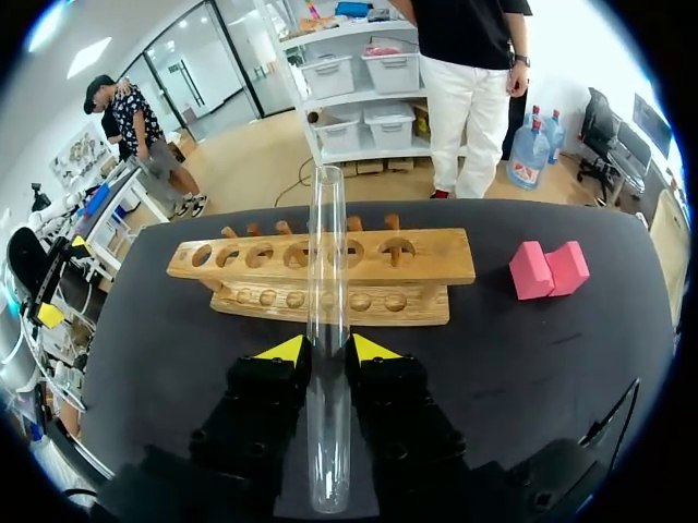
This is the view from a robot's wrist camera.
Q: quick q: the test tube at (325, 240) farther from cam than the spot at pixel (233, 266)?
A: no
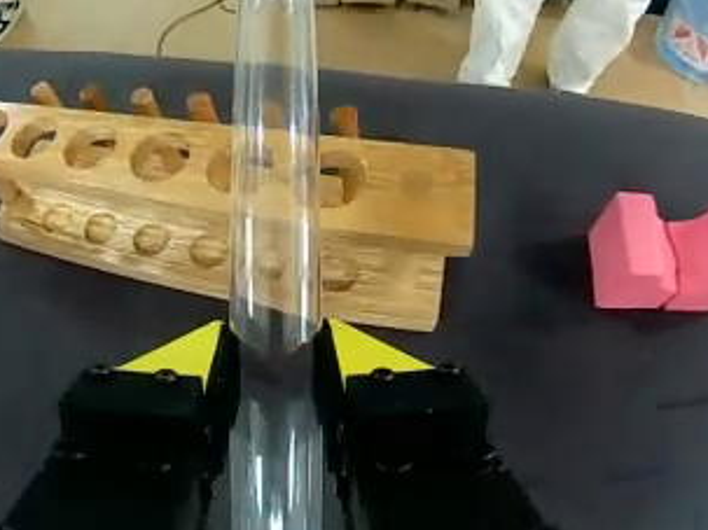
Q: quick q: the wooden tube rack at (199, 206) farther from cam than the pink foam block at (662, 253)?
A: no
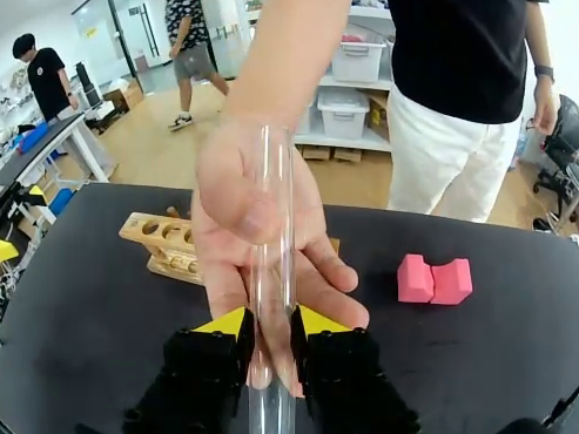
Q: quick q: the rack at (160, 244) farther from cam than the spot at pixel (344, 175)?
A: no
